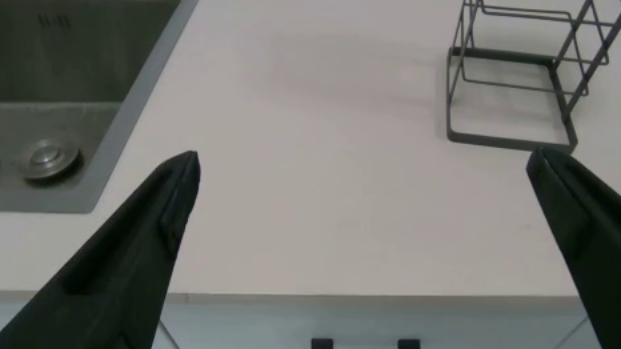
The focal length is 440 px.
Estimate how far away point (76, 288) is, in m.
0.079
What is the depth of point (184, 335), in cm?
39.8
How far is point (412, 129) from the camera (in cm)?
42.7
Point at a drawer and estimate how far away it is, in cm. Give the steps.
Location: (489, 337)
Edge pixels: (173, 339), (560, 342)
Size in the image = sqrt((560 - 173)^2 + (342 - 339)^2) = 387 px
Actual size: about 36.1 cm
Distance from the camera = focal length * actual size / size in the image = 440 * 36.1 / 387 = 41.0 cm
